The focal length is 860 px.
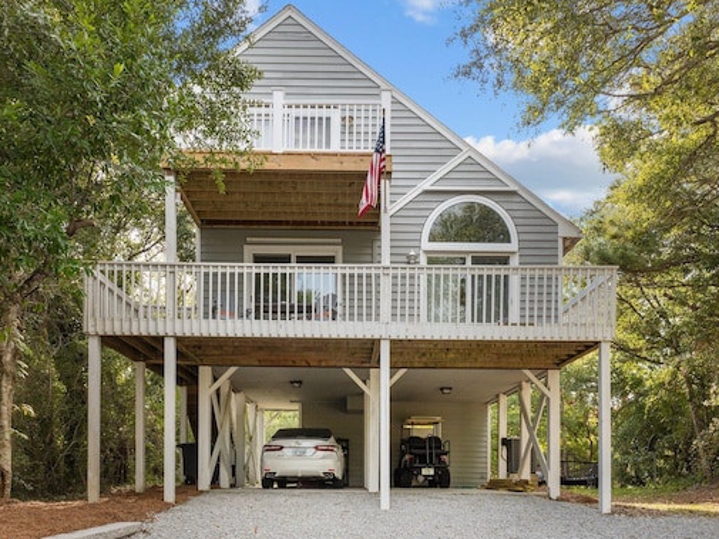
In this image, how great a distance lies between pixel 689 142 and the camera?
1631 cm

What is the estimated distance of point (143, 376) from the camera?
15786 millimetres

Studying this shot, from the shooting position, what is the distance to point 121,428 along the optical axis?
2191 centimetres

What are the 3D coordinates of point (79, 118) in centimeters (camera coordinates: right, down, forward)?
(-260, -140, 794)

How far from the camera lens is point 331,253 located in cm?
1706

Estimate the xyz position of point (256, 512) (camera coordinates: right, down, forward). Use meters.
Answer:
(-1.39, 3.30, 11.65)

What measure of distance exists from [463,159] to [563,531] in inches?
305

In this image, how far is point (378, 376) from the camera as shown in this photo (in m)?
15.8

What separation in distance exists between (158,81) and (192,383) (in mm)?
11782

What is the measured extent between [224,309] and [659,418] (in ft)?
46.5

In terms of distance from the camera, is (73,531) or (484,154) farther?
(484,154)

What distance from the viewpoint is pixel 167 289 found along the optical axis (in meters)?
13.3

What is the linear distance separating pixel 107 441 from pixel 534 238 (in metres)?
12.0

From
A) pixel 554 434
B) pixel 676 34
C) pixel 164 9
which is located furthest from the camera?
pixel 554 434

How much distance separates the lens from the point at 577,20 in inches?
441

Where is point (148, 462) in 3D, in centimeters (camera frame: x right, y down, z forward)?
(-608, 559, 2475)

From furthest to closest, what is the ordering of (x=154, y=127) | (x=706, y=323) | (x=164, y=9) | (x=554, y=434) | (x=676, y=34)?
(x=706, y=323) > (x=554, y=434) > (x=676, y=34) > (x=164, y=9) > (x=154, y=127)

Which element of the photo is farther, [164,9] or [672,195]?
[672,195]

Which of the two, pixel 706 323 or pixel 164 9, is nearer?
pixel 164 9

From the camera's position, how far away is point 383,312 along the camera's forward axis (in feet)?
43.6

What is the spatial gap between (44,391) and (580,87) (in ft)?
45.9

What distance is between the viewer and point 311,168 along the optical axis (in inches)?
546

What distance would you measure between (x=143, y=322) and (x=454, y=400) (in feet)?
35.2
